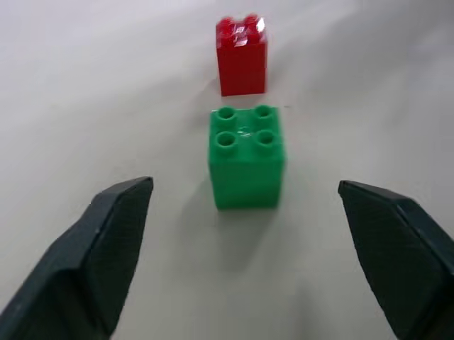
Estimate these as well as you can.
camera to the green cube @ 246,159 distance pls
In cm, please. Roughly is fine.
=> 12cm.
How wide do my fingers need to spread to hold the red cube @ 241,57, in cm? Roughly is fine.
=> 3cm.
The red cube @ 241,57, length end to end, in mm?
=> 51mm.
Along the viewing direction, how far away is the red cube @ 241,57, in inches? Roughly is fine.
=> 7in.
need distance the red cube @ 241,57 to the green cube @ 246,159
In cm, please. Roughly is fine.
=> 10cm.
